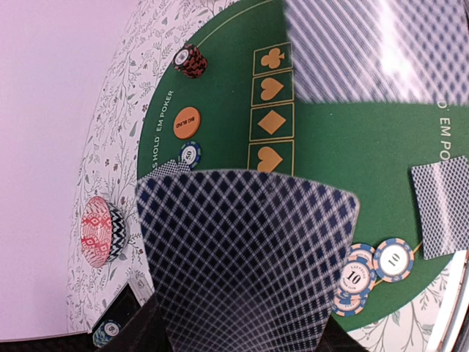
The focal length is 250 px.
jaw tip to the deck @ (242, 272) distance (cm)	3.8
